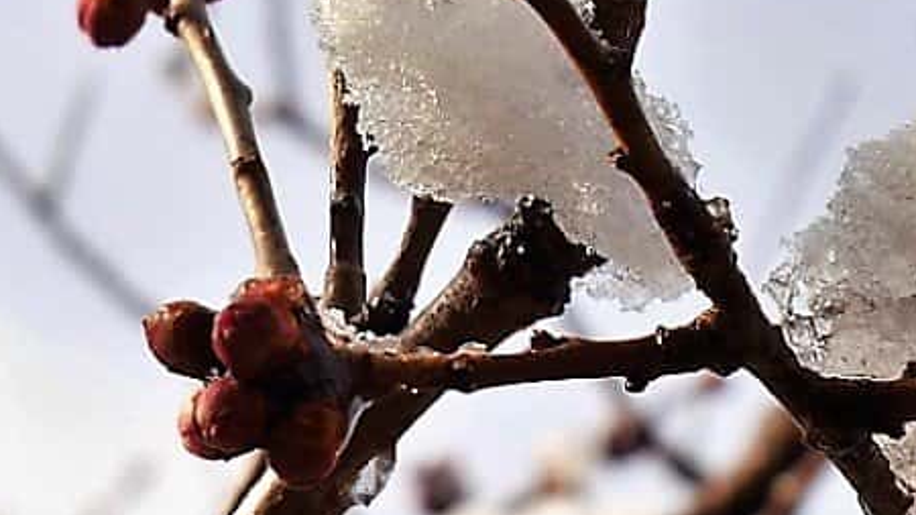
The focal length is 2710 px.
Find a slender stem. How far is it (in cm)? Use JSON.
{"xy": [198, 41], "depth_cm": 16.7}
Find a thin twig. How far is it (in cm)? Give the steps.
Pixel: (345, 206)
Opposite edges: (340, 70), (347, 320)
Span in the image = sqrt((347 - 340)**2 + (320 - 70)**2) = 250 px
Physical span ~ 1.4 cm
Depth = focal length * physical span / span in the image = 2710 * 1.4 / 250 = 15.2 cm
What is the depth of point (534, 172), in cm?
14.5
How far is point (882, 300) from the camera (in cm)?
14.2
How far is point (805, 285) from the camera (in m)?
0.143
